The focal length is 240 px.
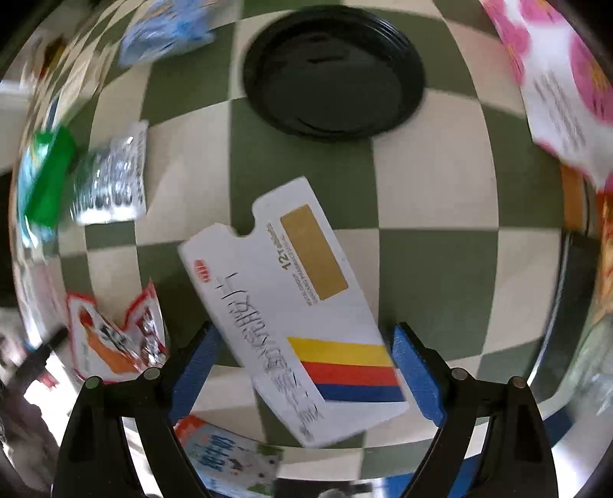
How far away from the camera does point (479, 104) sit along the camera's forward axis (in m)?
0.049

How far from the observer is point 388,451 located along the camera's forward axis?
0.073m

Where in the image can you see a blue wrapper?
(165, 30)

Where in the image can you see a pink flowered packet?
(555, 77)

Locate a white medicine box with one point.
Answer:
(290, 306)

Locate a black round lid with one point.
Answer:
(333, 72)
